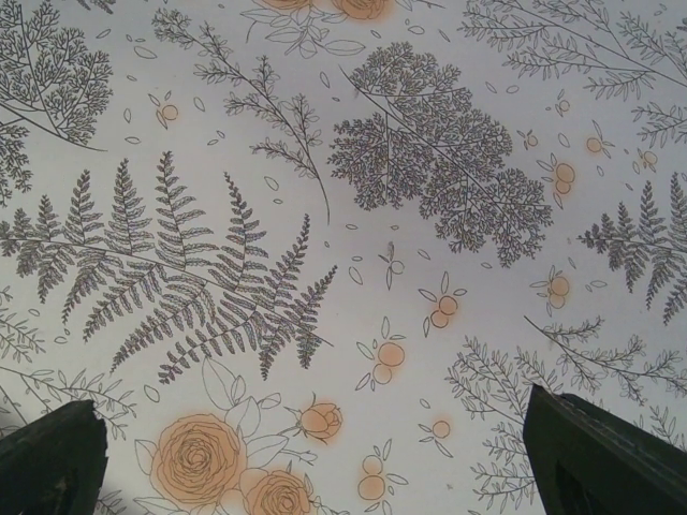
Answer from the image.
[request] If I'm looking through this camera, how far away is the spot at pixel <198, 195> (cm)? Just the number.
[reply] 21.2
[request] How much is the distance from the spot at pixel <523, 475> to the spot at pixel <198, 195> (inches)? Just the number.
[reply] 8.1
